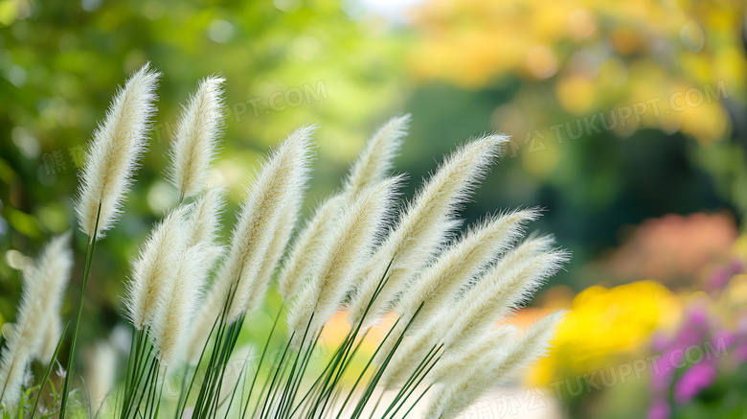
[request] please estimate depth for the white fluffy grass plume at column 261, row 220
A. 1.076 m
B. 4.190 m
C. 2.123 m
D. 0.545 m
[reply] D.
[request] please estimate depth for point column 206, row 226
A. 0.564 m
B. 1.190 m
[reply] A.
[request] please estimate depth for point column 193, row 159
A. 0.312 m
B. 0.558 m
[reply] B.
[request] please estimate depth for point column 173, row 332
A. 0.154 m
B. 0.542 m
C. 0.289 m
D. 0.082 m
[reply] B.
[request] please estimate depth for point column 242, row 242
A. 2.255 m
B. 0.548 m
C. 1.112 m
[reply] B.
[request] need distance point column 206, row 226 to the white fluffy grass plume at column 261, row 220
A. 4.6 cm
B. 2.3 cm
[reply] A.
